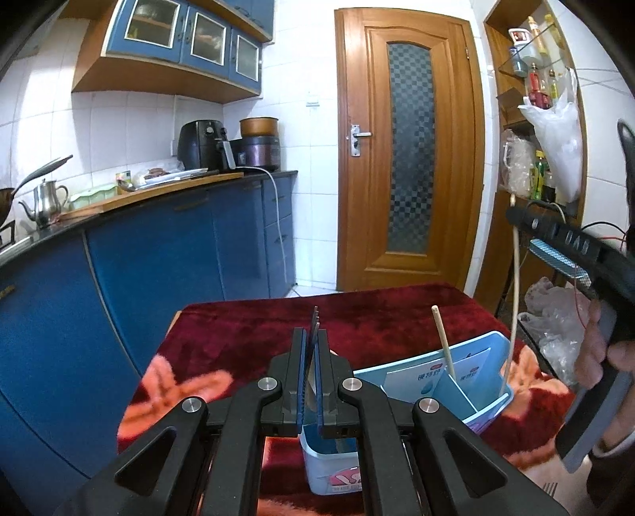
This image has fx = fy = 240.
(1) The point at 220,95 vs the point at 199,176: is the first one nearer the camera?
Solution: Nope.
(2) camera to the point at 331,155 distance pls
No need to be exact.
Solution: The camera is 1.3 meters from the point at 331,155.
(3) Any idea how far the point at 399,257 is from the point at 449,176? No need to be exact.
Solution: Looks like 0.6 meters.
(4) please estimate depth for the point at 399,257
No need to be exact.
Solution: 1.4 meters from the camera.
